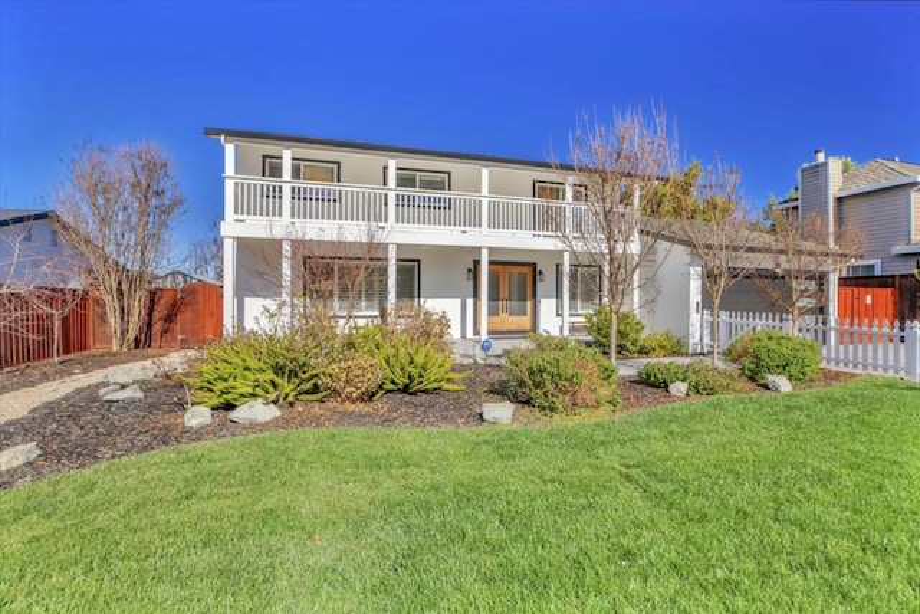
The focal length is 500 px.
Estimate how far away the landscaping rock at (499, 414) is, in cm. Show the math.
Endpoints: (480, 412), (514, 412)
Physical span ≈ 40.3 cm
Span in the image = 514 - 480 = 34 px
Distance from the camera = focal length × physical span / span in the image = 500 × 40.3 / 34 = 592.6 cm
